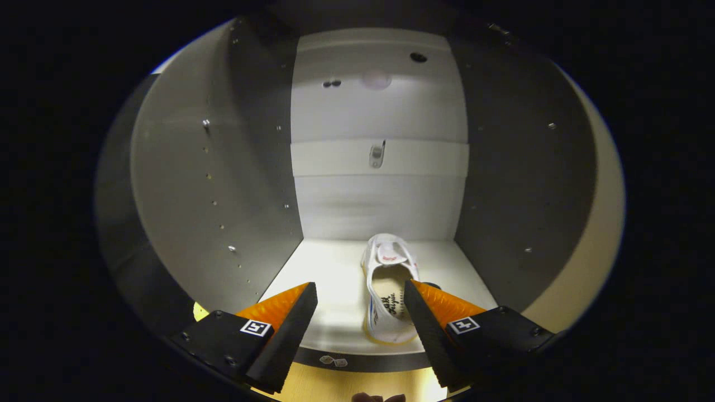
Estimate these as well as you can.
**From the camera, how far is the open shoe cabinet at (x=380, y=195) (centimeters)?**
34.6 centimetres

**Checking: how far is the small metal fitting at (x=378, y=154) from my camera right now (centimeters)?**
31.4 centimetres

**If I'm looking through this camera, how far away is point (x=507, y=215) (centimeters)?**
19.6 centimetres

